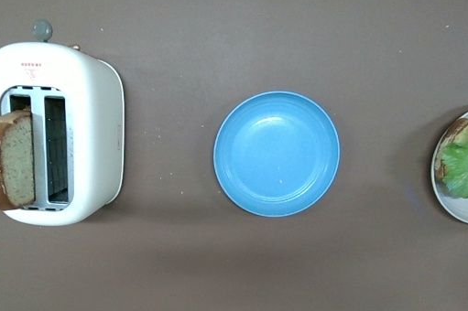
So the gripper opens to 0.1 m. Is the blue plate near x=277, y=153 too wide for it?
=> yes
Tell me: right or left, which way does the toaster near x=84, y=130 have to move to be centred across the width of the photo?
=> right
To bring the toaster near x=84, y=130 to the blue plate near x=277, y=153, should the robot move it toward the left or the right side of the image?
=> right
